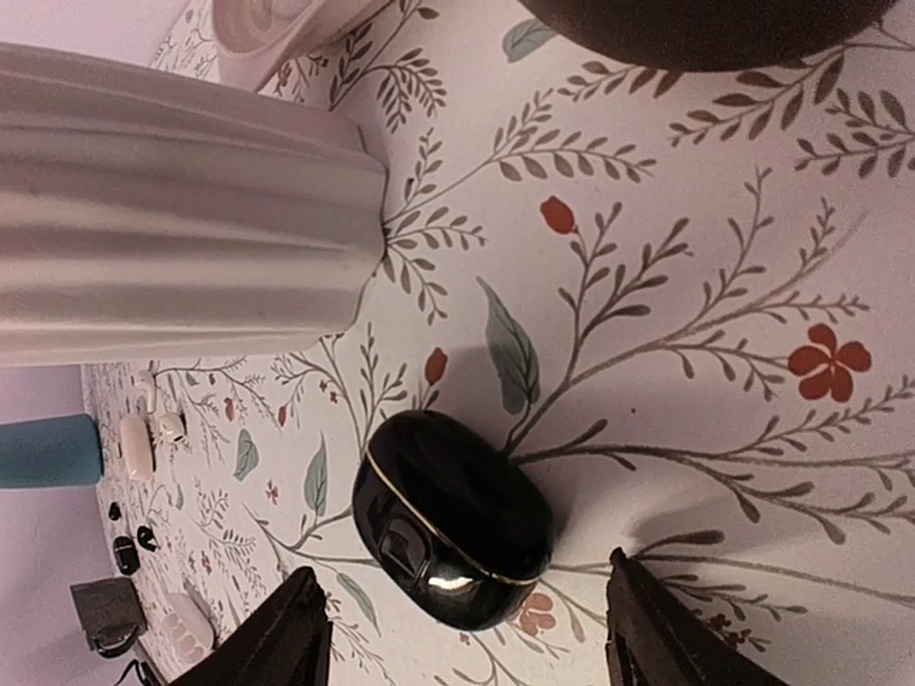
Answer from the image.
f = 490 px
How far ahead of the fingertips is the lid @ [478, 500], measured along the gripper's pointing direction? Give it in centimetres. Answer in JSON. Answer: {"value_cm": 1.2}
